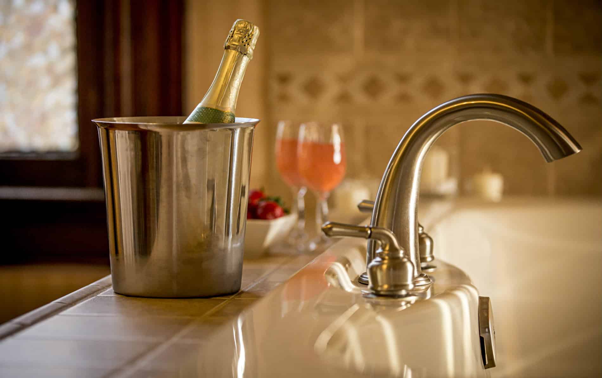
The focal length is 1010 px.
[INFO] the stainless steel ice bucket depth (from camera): 3 ft.
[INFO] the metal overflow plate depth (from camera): 4 ft.
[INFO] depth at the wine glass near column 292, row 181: 6 ft.
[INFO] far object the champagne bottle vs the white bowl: The white bowl.
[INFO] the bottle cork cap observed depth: 4 ft.
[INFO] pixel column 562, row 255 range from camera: 7 ft.
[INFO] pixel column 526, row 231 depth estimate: 7 ft.
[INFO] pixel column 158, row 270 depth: 4 ft.
